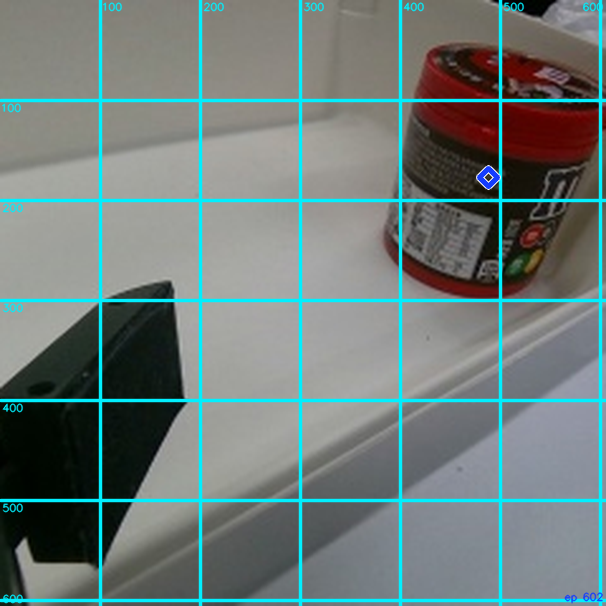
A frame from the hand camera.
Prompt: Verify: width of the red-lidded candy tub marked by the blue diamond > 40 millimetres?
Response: Yes

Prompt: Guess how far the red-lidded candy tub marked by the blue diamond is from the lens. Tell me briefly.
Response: Roughly 177 millimetres from the viewpoint.

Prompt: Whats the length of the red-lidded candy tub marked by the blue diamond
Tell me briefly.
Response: Approximately 86 millimetres.

